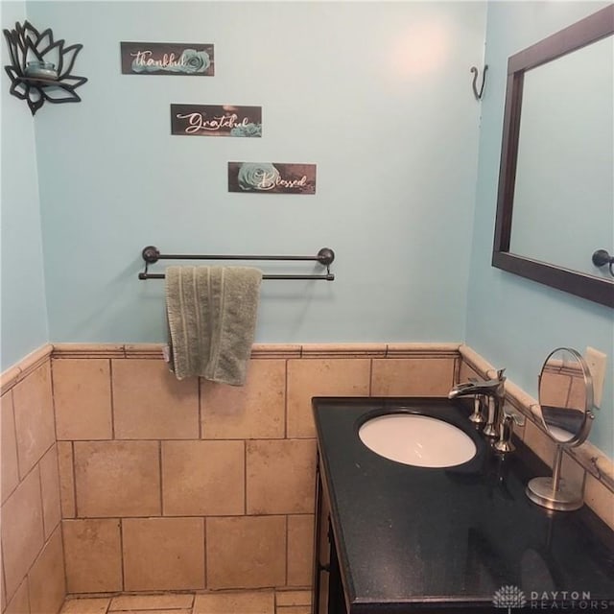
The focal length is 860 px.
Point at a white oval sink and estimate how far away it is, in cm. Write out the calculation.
Location: (417, 440)
Edges: (358, 431), (476, 450)
Size in the image = sqrt((476 - 358)**2 + (450 - 431)**2) = 120 px
Real size ~ 31.4 cm
Distance from the camera = focal length * real size / size in the image = 860 * 31.4 / 120 = 225.0 cm
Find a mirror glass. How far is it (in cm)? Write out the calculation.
Location: (567, 161)
Edges: (559, 265), (578, 50)
Size in the image = sqrt((578 - 559)**2 + (265 - 50)**2) = 216 px
Real size ~ 48.1 cm
Distance from the camera = focal length * real size / size in the image = 860 * 48.1 / 216 = 191.5 cm
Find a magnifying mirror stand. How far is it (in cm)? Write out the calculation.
Location: (554, 489)
Edges: (556, 446), (566, 510)
Size in the image = sqrt((566 - 556)**2 + (510 - 446)**2) = 65 px
Real size ~ 13.9 cm
Distance from the camera = focal length * real size / size in the image = 860 * 13.9 / 65 = 183.9 cm
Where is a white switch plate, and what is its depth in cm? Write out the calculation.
Location: (596, 372)
Edges: (593, 347), (600, 407)
Size in the image = sqrt((600 - 593)**2 + (407 - 347)**2) = 60 px
Real size ~ 12.5 cm
Distance from the camera = focal length * real size / size in the image = 860 * 12.5 / 60 = 179.2 cm
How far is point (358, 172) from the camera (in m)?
2.402
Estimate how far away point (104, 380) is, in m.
2.473
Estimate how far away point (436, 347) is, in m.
2.527
